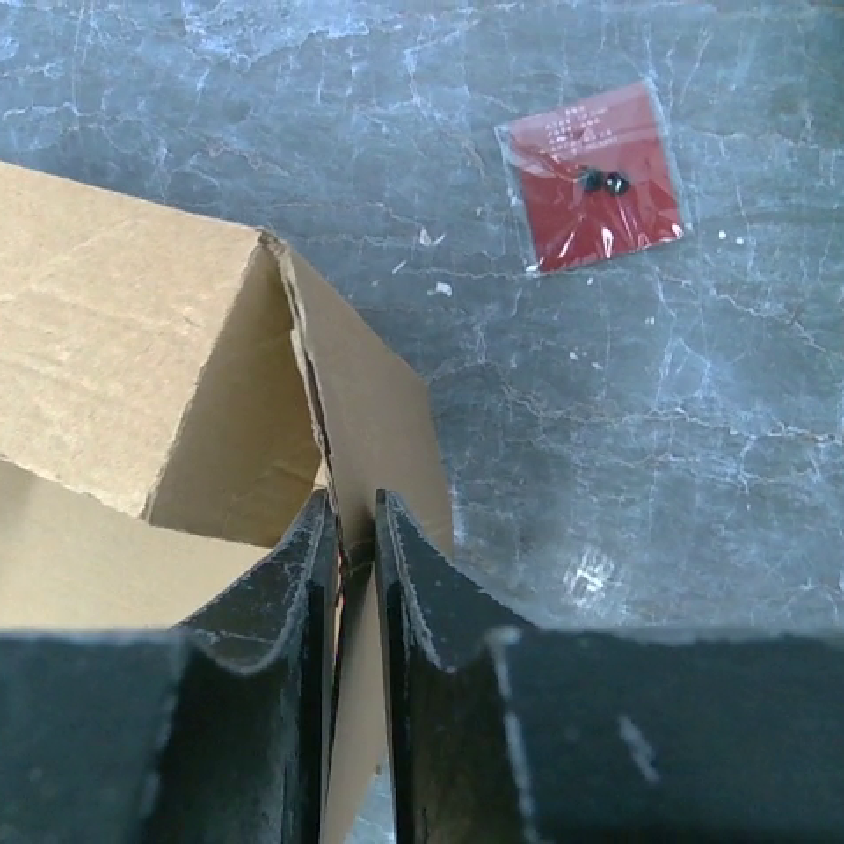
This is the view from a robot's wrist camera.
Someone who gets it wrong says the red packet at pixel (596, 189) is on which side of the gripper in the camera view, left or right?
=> left
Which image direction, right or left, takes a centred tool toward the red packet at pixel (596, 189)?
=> right
